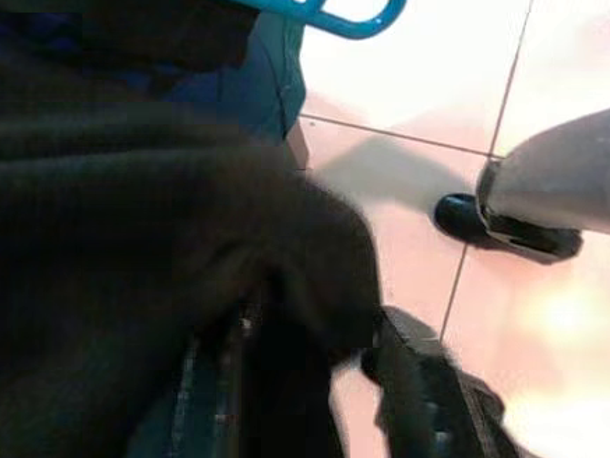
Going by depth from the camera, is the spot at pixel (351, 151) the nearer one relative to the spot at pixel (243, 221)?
no
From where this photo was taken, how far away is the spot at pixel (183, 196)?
roughly 8 centimeters
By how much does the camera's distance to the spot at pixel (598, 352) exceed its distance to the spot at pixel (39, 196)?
roughly 64 centimeters
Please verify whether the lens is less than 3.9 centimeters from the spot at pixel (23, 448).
no
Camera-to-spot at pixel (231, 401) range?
roughly 7 centimeters
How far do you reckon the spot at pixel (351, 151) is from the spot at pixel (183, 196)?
roughly 70 centimeters
